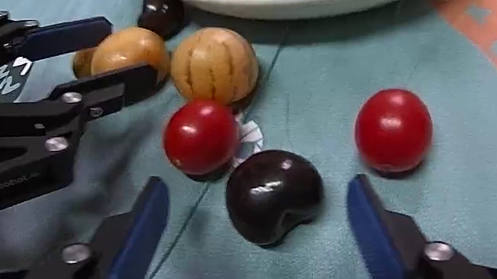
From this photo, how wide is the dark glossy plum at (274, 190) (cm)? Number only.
3.5
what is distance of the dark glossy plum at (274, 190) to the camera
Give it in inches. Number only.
4.6
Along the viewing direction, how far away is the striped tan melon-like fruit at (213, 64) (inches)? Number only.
6.0
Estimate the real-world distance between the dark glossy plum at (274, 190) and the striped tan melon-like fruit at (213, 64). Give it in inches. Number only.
2.5
